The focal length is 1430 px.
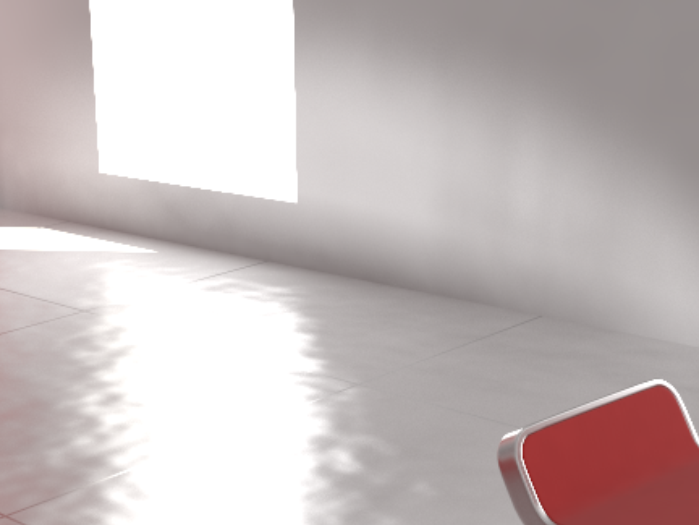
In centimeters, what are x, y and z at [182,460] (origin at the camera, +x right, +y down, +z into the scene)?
(-50, 60, 428)

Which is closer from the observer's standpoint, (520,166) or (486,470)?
(486,470)

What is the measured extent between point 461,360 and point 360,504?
1.36 m

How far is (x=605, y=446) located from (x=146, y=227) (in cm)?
529

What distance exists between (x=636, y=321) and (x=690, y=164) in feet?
2.07

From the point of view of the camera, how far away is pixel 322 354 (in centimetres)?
532

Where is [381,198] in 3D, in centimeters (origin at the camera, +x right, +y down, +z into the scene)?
(13, -27, 622)

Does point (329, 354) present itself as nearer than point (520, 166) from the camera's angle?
Yes

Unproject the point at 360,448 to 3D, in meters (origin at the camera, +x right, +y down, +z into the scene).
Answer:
(0.03, 0.56, 4.39)

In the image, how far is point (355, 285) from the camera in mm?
6276

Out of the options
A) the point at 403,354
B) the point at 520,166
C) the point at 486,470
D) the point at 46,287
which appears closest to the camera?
the point at 486,470

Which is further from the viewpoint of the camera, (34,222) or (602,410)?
(34,222)

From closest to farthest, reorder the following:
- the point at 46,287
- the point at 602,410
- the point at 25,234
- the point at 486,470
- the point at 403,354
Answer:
1. the point at 602,410
2. the point at 486,470
3. the point at 403,354
4. the point at 46,287
5. the point at 25,234

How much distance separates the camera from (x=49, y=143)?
7.68 meters

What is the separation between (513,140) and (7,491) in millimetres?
2586

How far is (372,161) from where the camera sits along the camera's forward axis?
6.21 m

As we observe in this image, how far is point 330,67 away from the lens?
626cm

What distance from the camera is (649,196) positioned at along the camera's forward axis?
5385mm

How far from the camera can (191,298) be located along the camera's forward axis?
20.0 feet

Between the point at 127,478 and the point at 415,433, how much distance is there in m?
0.93

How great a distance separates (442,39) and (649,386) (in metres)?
3.71

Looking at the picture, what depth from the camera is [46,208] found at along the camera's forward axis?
781 cm

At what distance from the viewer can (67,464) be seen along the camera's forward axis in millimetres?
4256
